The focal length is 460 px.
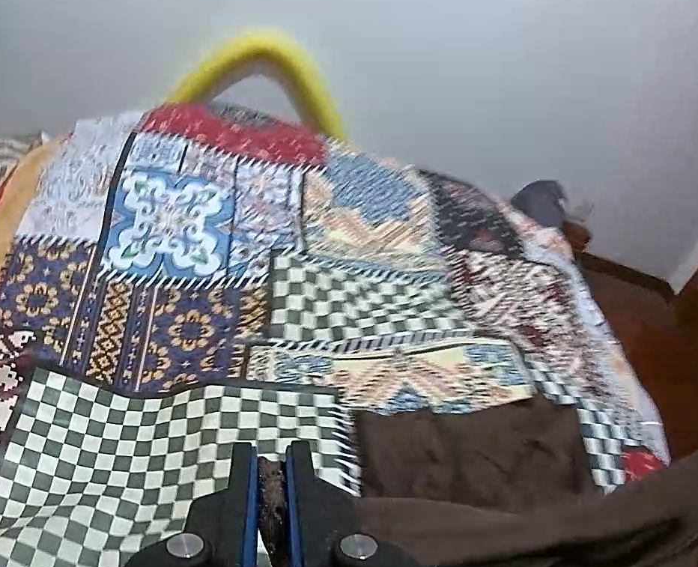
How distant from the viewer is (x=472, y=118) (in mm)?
1380

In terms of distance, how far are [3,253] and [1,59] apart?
3.575 ft

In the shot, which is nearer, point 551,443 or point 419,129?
point 551,443

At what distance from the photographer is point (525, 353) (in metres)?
0.425

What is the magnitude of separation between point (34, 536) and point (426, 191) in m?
0.595

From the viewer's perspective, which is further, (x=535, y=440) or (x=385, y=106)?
(x=385, y=106)

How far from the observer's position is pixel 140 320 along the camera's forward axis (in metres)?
0.402

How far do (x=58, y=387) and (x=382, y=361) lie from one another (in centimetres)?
28.2

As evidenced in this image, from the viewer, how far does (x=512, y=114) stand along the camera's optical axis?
4.525 feet

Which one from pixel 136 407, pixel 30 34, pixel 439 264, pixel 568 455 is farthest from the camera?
pixel 30 34

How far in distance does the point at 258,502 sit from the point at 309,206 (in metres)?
0.485

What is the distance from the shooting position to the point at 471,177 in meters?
1.539

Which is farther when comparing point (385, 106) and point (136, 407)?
point (385, 106)

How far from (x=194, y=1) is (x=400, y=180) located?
2.837 ft

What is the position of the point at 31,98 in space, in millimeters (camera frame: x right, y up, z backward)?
(-920, 604, -1073)

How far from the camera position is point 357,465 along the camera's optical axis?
0.978 ft

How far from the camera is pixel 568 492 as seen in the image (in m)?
0.295

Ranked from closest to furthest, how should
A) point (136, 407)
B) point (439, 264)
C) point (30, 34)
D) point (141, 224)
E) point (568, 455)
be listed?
1. point (568, 455)
2. point (136, 407)
3. point (141, 224)
4. point (439, 264)
5. point (30, 34)

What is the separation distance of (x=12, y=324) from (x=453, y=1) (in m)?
1.297

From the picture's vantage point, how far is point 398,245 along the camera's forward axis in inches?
22.16

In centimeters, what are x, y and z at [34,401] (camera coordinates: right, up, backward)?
(-25.2, -9.1, -30.0)

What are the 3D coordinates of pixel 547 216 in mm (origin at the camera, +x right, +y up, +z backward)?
(677, 238, -1457)

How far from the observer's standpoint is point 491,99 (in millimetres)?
1336
